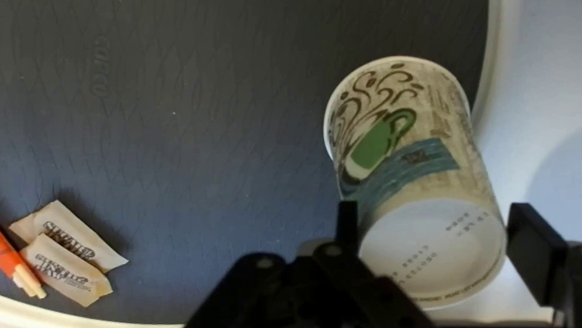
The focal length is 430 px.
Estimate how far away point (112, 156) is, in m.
0.264
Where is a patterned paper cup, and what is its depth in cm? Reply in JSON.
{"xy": [399, 134], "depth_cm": 17.6}
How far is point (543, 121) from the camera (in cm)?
28.2
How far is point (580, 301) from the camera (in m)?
0.094
